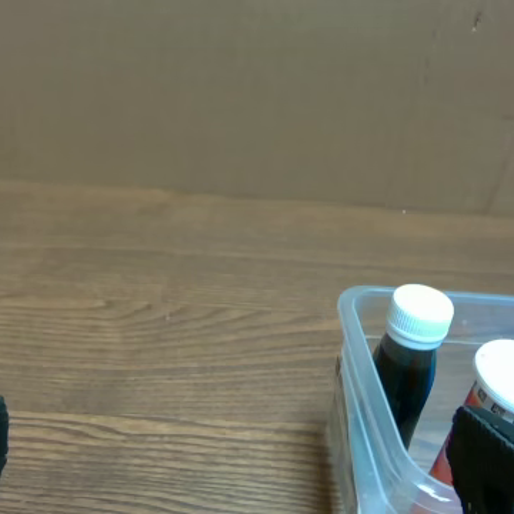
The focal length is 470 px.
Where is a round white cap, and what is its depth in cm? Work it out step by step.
Position in the image: (420, 313)
Edge pixels: (411, 348), (427, 287)
Span in the image = √((427 − 411)² + (348 − 287)²) = 63 px
Real span ≈ 3.2 cm
Distance = focal length × real span ÷ span in the image = 470 × 3.2 ÷ 63 = 23.9 cm
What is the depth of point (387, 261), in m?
0.49
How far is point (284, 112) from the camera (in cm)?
55.7
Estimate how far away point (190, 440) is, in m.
0.28
